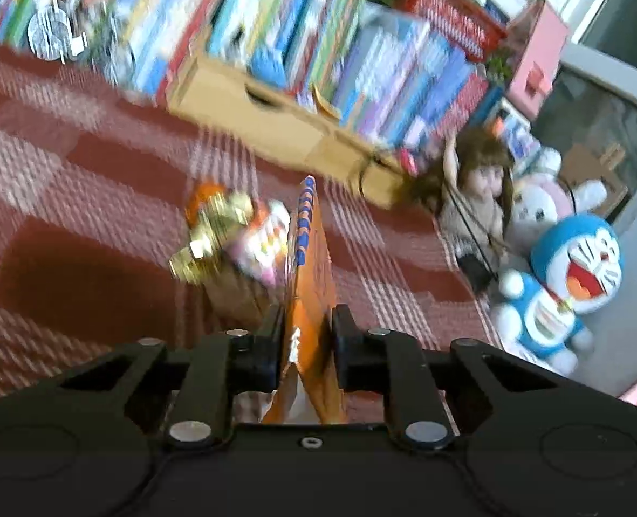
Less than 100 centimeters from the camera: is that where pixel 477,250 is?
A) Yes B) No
A
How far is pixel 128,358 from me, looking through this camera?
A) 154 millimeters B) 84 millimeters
B
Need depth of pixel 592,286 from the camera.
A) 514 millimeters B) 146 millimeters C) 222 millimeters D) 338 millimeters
A
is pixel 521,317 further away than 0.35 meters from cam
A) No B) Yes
B
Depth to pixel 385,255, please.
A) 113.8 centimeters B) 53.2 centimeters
B
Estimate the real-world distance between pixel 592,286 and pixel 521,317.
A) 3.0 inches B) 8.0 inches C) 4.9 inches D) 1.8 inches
C
